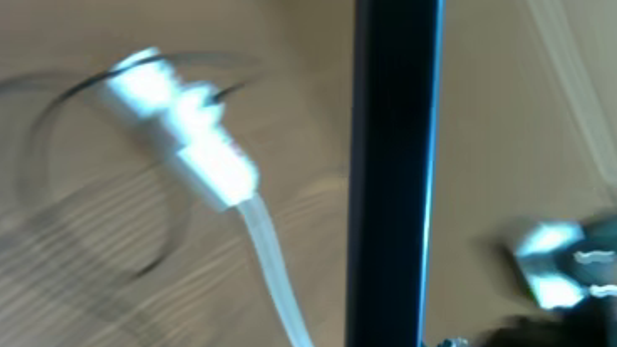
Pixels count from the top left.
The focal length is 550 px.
In this photo, of the point at [161, 32] and the point at [104, 44], the one closer to the camera is the point at [104, 44].
Comparing how far the point at [10, 274] and the point at [440, 238] are from the camera, the nearer is the point at [10, 274].
Taking depth into account, the point at [151, 94] and the point at [369, 201] are 22.7 inches apart.
Measured from the camera, the point at [151, 94] is 23.7 inches away.
Of the point at [336, 36] and the point at [369, 201], the one nearer the lens is the point at [369, 201].
